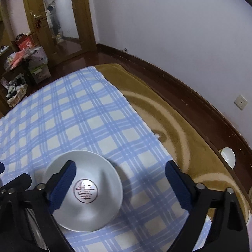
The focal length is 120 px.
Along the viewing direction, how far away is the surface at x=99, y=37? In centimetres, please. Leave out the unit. 152
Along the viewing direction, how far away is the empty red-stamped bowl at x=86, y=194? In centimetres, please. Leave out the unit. 16
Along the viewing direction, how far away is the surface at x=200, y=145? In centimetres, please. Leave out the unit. 22
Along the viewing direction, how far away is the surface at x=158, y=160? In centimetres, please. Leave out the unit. 20
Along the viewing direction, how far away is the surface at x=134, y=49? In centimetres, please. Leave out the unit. 114
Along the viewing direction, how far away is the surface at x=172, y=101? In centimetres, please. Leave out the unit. 90
